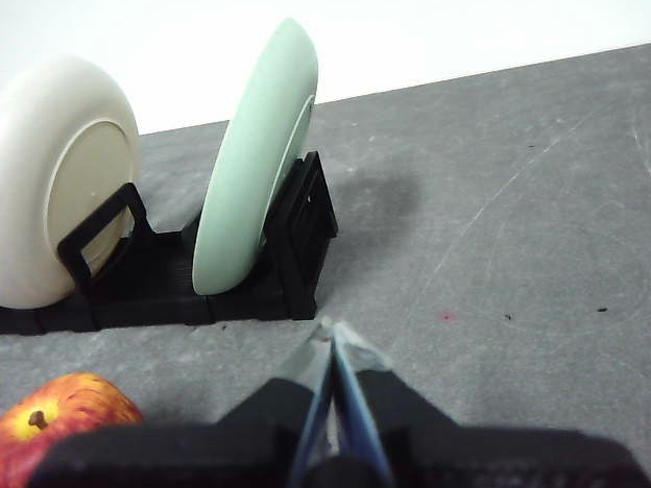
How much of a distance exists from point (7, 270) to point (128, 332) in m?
0.095

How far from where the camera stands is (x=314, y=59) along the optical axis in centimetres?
30.8

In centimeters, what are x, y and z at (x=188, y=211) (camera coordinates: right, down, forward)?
(-15.5, -3.7, 53.6)

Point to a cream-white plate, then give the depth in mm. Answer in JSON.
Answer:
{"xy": [54, 172], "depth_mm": 317}

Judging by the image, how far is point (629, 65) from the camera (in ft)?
1.956

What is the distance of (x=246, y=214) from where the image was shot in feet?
0.856

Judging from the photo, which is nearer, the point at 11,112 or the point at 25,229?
the point at 11,112

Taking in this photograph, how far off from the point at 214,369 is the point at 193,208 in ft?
0.889

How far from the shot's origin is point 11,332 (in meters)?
0.400

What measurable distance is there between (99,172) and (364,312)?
0.773 feet

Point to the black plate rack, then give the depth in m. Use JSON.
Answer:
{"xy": [295, 246], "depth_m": 0.314}

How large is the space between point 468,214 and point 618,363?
0.585 feet

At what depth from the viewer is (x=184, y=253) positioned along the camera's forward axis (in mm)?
442

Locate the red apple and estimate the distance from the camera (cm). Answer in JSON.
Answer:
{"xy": [54, 427], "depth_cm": 21.1}

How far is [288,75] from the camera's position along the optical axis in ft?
0.875

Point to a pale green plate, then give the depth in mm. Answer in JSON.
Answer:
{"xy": [258, 163], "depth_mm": 254}

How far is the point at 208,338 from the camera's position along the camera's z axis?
0.342 m

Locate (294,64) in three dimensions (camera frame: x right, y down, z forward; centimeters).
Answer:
(-1.8, -10.4, 27.3)

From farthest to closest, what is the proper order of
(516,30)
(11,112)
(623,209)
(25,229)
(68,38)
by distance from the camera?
(68,38) > (516,30) > (623,209) > (25,229) > (11,112)

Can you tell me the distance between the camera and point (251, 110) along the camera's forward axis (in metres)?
0.249

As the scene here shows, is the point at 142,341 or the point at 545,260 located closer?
the point at 545,260
